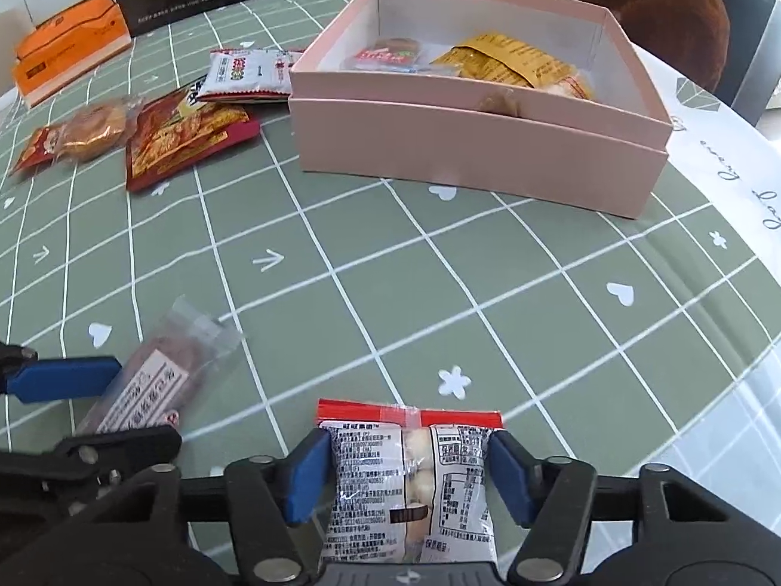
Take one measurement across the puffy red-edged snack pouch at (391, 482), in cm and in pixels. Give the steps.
Actual span ~ 4.4 cm
Edges: (336, 480), (484, 487)
Apparent span = sqrt((484 - 336)**2 + (487 - 480)**2) = 148 px
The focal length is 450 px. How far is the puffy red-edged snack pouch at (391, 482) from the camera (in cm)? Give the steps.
Distance from the camera = focal length * actual span / apparent span = 450 * 4.4 / 148 = 13.4 cm
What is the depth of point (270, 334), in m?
0.189
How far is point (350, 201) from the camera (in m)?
0.231
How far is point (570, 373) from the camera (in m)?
0.182
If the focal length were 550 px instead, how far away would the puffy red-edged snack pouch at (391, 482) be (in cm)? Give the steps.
Distance from the camera = focal length * actual span / apparent span = 550 * 4.4 / 148 = 16.4 cm
